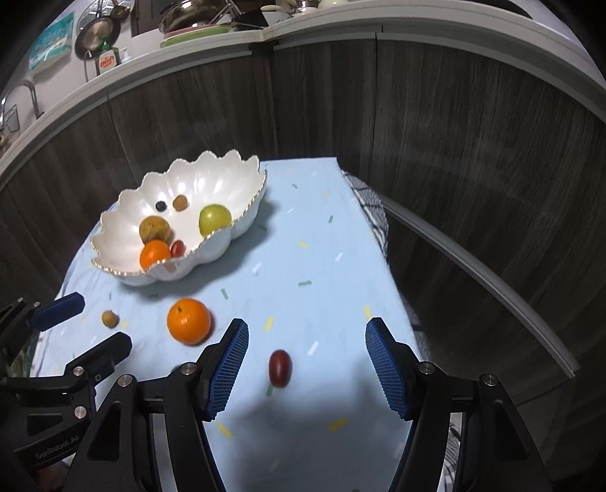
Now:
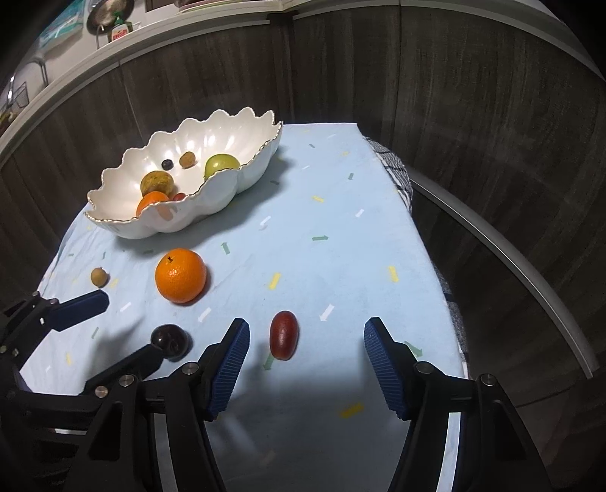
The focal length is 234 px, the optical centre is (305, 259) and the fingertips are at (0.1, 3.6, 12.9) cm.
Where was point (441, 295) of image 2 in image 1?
[409, 327]
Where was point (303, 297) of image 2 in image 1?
[293, 337]
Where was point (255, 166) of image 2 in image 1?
[245, 219]
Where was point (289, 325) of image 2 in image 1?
[284, 361]
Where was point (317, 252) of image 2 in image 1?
[303, 296]
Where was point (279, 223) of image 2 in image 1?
[269, 269]
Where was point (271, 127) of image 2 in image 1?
[257, 174]
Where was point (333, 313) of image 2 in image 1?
[319, 348]
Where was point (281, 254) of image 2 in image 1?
[273, 299]
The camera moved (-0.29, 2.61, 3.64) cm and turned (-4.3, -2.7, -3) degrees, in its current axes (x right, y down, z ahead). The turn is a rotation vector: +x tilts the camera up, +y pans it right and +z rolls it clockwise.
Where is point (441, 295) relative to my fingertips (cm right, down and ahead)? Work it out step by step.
Same point in image 1: (409, 327)
Lens distortion: too large to triangulate
Depth by eye ≈ 15.6 cm
Right of the camera ≈ 10.5 cm
Down from the camera ≈ 2.8 cm
From the fingertips = (right, down, depth) − fingertips = (10.5, 2.8, 15.6) − (0.1, 3.6, 12.9) = (10.4, -0.8, 2.7) cm
Would closing now pinch that exact spot? no
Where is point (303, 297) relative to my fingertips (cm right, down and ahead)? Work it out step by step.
Same point in image 1: (293, 337)
Lens distortion: too large to triangulate
Depth by eye ≈ 17.3 cm
Right of the camera = (x − centre x) × depth ÷ focal length = (303 − 305) × 17.3 ÷ 234 = -0.1 cm
Down from the camera = (y − centre y) × depth ÷ focal length = (297 − 259) × 17.3 ÷ 234 = 2.8 cm
From the fingertips = (right, down, depth) − fingertips = (-0.1, 2.8, 17.3) − (0.1, 3.6, 12.9) = (-0.2, -0.8, 4.4) cm
Would closing now pinch that exact spot? no
